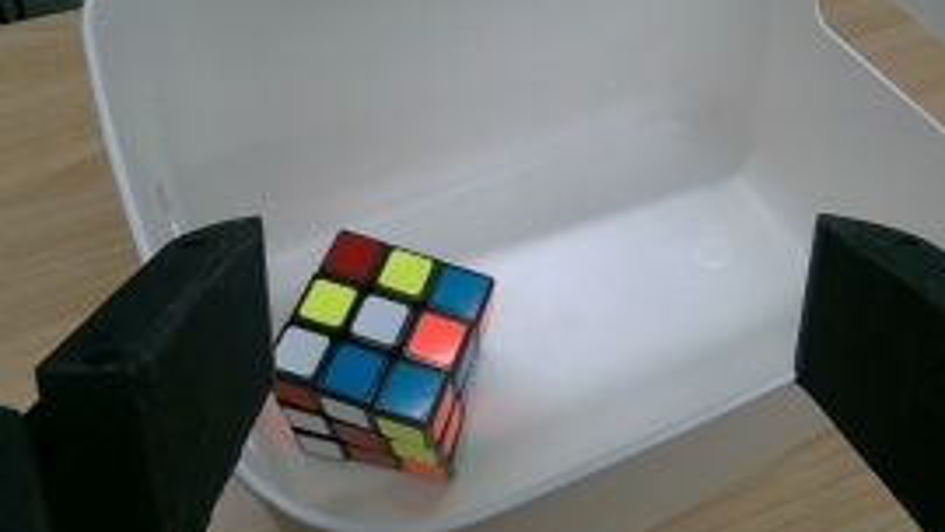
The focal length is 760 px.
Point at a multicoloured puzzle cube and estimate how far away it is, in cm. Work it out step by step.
Pixel: (386, 323)
Endpoints: (354, 459), (399, 250)
Size in the image = sqrt((399 - 354)**2 + (459 - 250)**2) = 214 px
Real size ~ 7.3 cm
Distance = focal length * real size / size in the image = 760 * 7.3 / 214 = 25.9 cm
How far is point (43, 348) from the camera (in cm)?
29.7
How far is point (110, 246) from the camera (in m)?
0.33
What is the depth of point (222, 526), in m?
0.26
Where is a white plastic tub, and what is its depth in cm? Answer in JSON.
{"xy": [502, 64], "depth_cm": 31.4}
